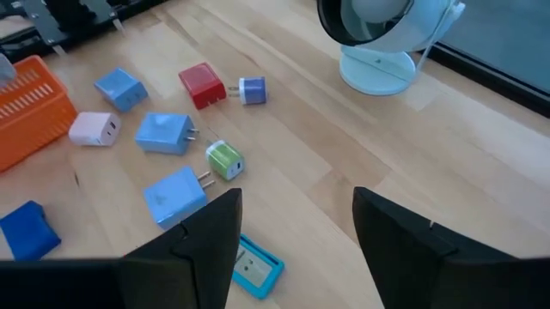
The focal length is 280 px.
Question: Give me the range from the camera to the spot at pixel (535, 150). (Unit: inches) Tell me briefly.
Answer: Maybe 12 inches.

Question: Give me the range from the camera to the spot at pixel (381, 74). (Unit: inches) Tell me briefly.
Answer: Maybe 15 inches.

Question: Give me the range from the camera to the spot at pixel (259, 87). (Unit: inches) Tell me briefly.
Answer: Maybe 14 inches.

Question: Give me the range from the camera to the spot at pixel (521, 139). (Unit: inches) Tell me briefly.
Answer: Maybe 13 inches.

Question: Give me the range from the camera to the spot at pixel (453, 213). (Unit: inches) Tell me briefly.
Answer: Maybe 11 inches.

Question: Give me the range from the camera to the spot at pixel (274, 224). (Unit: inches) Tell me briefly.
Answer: Maybe 11 inches.

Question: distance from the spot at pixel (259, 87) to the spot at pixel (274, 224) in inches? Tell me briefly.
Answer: Best guess: 7 inches.

